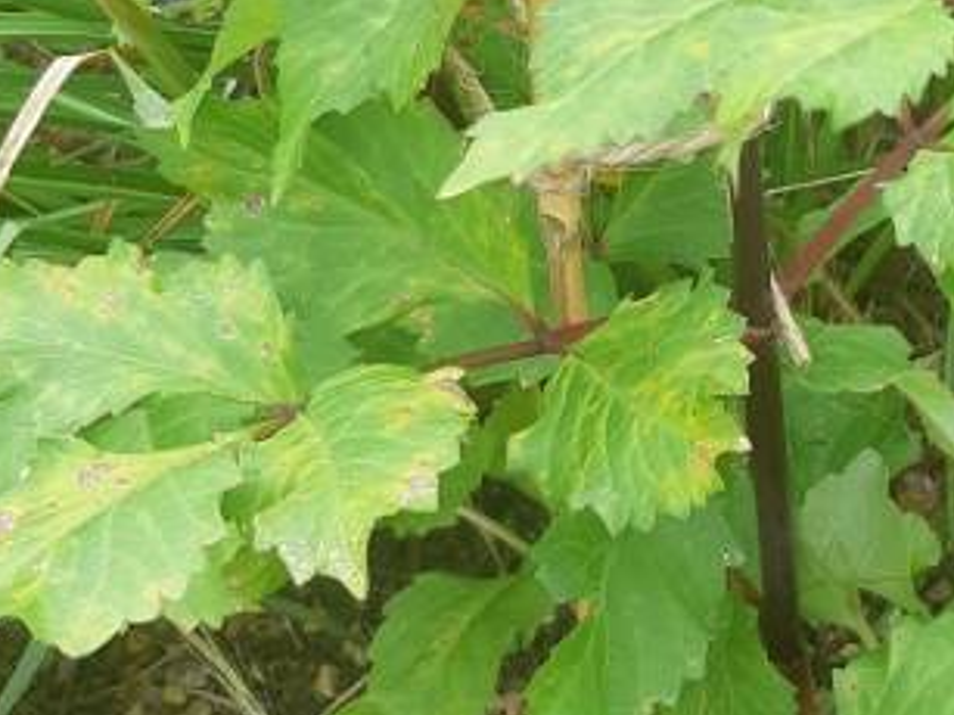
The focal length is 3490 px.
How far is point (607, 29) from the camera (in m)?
0.715
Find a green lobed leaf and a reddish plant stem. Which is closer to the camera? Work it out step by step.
Green lobed leaf: pixel (706, 66), depth ≈ 70.2 cm
Reddish plant stem: pixel (747, 175), depth ≈ 83.8 cm
Comparison: 70.2 < 83.8
Closer to the camera: green lobed leaf
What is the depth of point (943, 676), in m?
0.937
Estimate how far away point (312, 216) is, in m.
0.908
